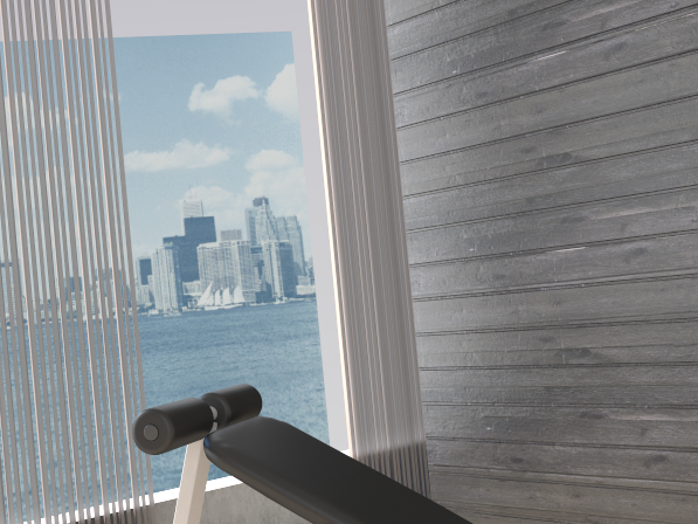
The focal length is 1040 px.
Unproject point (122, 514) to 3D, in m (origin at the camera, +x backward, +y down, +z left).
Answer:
(-3.43, 0.84, 0.76)

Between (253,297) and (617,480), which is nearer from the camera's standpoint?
(617,480)

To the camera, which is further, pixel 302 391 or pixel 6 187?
pixel 302 391

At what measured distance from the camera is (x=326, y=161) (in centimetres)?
420

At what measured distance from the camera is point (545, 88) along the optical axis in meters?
3.33

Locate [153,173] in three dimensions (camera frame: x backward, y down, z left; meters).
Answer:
(-32.53, -2.77, 6.13)

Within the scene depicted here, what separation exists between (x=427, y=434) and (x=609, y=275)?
3.21 ft

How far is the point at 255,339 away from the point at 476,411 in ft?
97.1

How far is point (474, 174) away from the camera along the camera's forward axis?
11.7 ft

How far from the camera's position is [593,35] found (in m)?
3.20

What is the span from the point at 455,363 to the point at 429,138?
0.80m

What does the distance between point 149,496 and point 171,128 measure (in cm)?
3005

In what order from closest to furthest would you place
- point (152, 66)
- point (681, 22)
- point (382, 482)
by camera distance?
point (382, 482) < point (681, 22) < point (152, 66)

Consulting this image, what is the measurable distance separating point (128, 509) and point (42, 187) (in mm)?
1101

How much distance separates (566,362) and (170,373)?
1173 inches

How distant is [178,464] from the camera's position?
32173 mm

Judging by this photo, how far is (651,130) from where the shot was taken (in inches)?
121

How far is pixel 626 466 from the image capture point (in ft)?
10.4

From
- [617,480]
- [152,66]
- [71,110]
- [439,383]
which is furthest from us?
[152,66]

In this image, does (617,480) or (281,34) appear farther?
(281,34)

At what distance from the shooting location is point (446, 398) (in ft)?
12.1

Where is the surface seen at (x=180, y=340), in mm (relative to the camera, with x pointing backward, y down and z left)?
(-32418, 2477, 5279)

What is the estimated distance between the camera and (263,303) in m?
33.0
